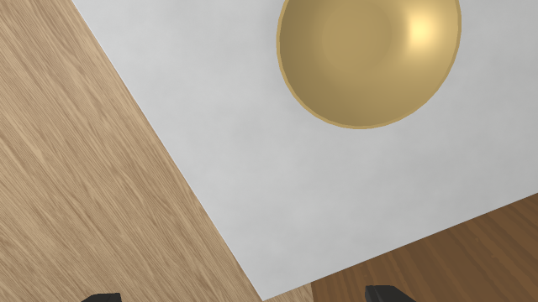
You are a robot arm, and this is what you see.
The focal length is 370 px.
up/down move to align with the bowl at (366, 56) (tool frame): 1.8 inches up
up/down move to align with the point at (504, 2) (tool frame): 3.7 inches up
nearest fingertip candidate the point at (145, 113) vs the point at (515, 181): the point at (145, 113)
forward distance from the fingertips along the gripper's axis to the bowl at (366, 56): 10.8 inches
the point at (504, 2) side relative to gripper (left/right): right
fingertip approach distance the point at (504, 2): 11.0 inches
